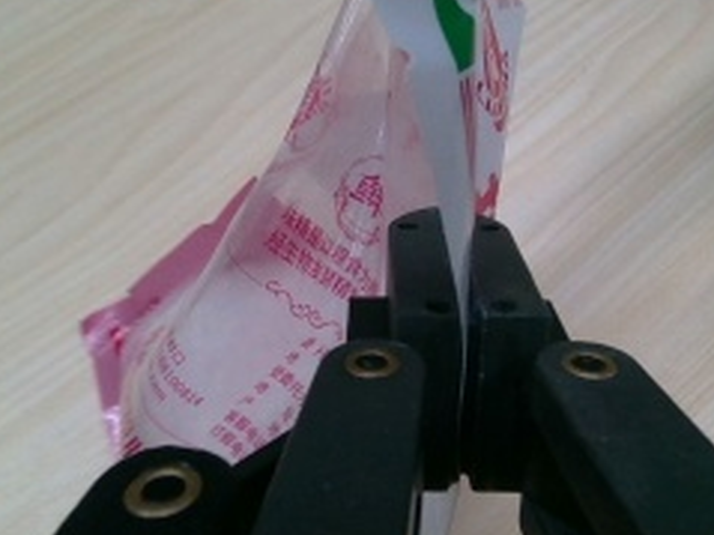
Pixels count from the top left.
Give the depth of the point at <312, 428> relative to the camera. In cm, please.
~6.6cm

hey which is further back, the point at <628, 4> or the point at <542, 249>
The point at <628, 4>

Estimate how far from the lens the point at <64, 258> is. In cm, please.
~24.8cm

Depth estimate for the point at <186, 121>, please. In cm, please.
~27.3cm

